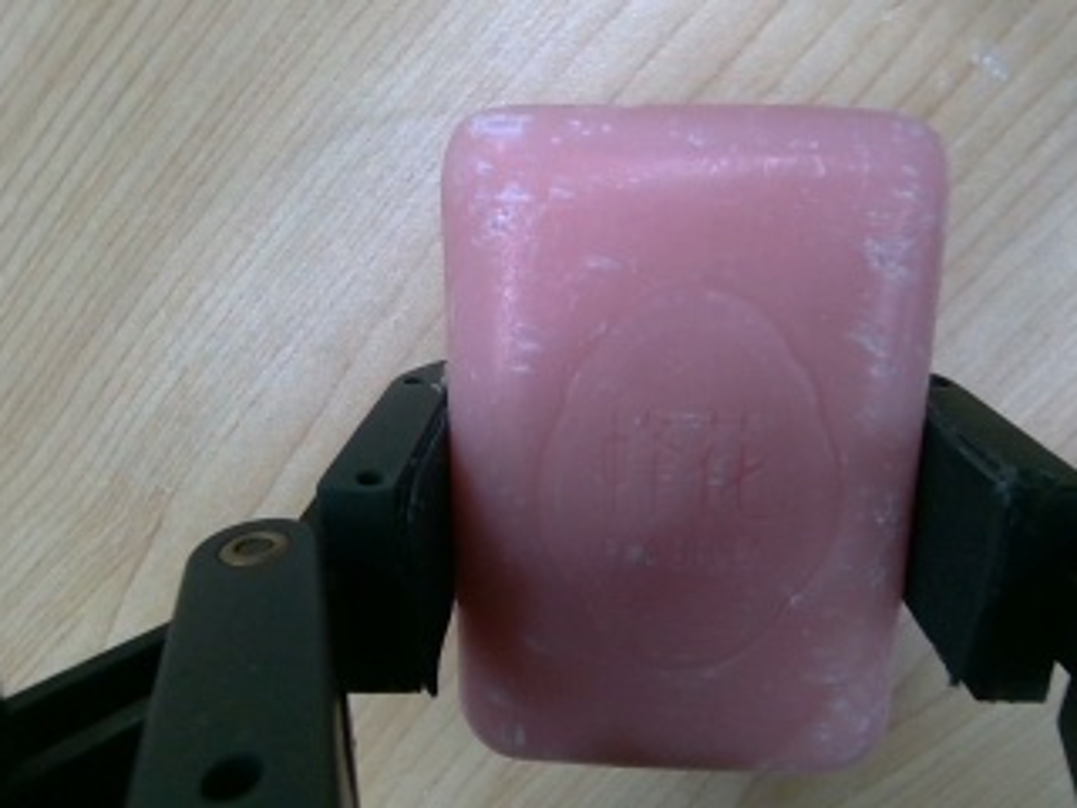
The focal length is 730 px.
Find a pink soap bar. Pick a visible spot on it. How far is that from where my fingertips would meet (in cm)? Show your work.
Where the fingertips would meet: pixel (655, 453), depth ≈ 11.4 cm
Pink soap bar: pixel (695, 244), depth ≈ 7.0 cm
Ahead = object depth − fingertip depth = 7.0 − 11.4 = -4.4 cm
Right of the fingertips ≈ 0.0 cm
Down from the fingertips ≈ -2.3 cm
Straight-line distance = √(ahead² + right² + down²) = √((-4.4)² + 0.0² + (-2.3)²) = 5.0 cm
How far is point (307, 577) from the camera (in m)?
0.07
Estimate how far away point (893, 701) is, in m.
0.14
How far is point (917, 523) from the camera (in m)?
0.08
